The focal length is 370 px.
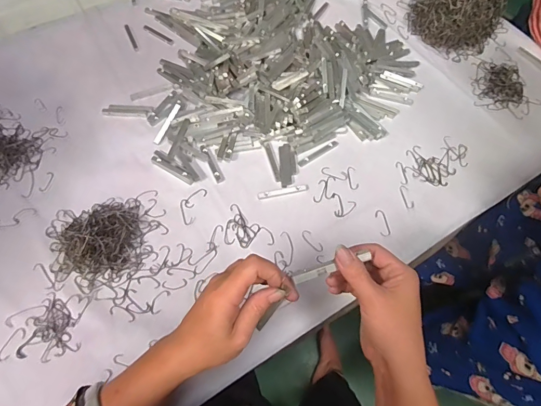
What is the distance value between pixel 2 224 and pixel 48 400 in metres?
0.27

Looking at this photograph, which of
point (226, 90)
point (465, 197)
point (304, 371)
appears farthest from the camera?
point (304, 371)

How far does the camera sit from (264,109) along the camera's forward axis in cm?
63.7

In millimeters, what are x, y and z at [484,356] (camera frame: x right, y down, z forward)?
(372, 267, 642)

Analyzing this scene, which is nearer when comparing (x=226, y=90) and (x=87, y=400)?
(x=87, y=400)

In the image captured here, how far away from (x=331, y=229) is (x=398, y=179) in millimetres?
147

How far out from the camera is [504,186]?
0.58 metres

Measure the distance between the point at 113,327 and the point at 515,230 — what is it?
0.67m

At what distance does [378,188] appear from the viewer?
59.2 cm

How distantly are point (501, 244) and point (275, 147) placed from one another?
447 millimetres

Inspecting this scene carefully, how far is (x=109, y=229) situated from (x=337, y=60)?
0.48 metres

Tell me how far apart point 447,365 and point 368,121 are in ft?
1.58

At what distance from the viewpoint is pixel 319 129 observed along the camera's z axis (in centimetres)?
61.6

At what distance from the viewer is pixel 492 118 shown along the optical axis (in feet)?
2.14

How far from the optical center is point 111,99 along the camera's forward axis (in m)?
0.68

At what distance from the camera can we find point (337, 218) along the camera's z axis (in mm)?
568

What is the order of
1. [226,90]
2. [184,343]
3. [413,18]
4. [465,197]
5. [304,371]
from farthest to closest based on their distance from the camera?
[304,371]
[413,18]
[226,90]
[465,197]
[184,343]

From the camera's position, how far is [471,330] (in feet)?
2.14

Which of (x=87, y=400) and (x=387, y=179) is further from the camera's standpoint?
(x=387, y=179)

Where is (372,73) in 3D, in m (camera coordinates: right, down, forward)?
(0.191, -0.242, 0.679)

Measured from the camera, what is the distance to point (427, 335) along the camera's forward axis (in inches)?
28.68

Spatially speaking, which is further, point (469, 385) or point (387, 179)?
point (469, 385)

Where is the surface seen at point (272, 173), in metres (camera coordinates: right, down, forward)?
(0.004, -0.049, 0.605)
